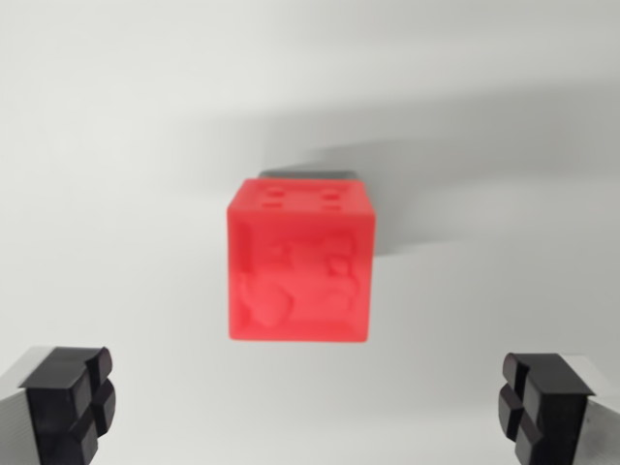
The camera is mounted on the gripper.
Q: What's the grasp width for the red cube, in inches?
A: Roughly 2.1 inches.
